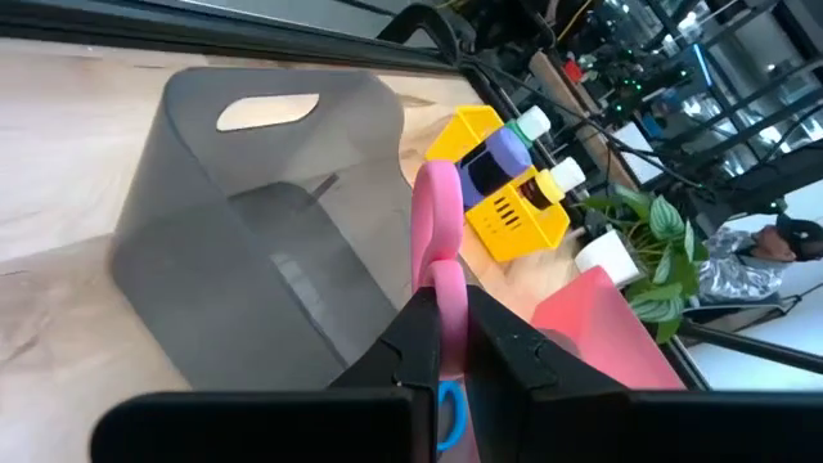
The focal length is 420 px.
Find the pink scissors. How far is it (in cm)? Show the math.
Pixel: (446, 281)
Edge pixels: (433, 161), (444, 377)
Size in pixels = √((444 - 433)² + (377 - 161)²) = 216 px
True size ≈ 5.2 cm
Depth = focal length × true size / size in pixels = 420 × 5.2 / 216 = 10.1 cm
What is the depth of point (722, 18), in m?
3.950
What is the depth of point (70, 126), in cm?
16.9
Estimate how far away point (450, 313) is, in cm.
9.0
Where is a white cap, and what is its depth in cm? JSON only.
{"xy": [533, 122], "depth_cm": 39.4}
